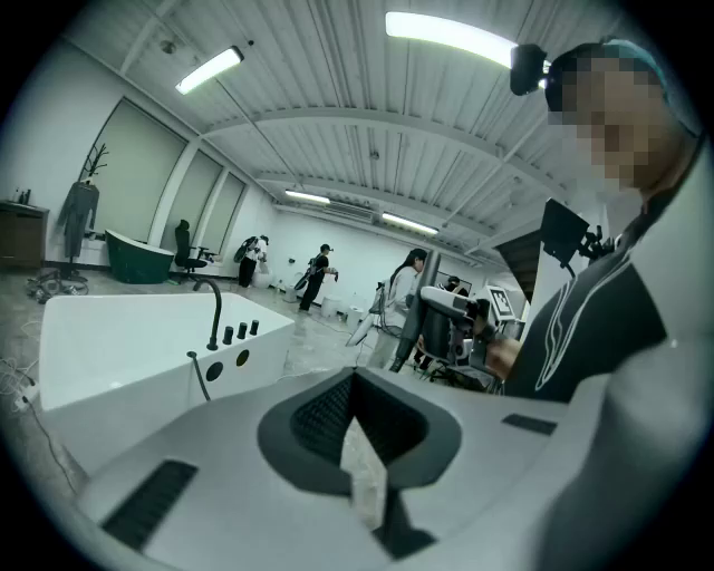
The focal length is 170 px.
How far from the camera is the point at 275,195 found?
13.490 ft

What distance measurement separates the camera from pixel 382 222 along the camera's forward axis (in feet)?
14.315

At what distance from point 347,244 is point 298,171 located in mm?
2173

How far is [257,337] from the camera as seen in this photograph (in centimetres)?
85.2

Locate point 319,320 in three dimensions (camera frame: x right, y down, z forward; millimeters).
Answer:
(-745, 734, 3409)

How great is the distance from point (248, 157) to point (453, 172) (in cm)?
384.4

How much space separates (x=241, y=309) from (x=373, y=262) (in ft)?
11.822

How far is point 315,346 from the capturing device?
86.69 inches

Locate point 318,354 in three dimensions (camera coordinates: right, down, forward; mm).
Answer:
(-470, 875, 2025)

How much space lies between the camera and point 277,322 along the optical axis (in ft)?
3.821

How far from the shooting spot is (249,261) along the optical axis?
137.98 inches

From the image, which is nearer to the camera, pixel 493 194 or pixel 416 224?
pixel 493 194

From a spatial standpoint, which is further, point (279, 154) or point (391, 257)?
point (391, 257)

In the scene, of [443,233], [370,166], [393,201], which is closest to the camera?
[370,166]

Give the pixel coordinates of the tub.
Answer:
[123,346]

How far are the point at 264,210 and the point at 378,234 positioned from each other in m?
3.313

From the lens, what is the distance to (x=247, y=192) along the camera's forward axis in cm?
342.8

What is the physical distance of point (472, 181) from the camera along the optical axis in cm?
179.1
